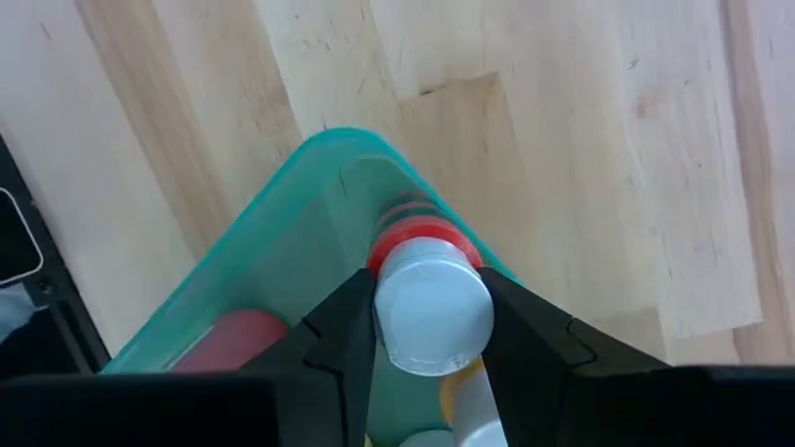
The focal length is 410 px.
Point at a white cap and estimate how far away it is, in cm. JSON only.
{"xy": [435, 309], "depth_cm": 8.7}
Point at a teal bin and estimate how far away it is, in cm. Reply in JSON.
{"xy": [291, 250], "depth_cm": 19.3}
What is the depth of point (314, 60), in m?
0.173
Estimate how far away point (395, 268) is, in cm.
8.8
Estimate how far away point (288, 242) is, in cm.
19.3
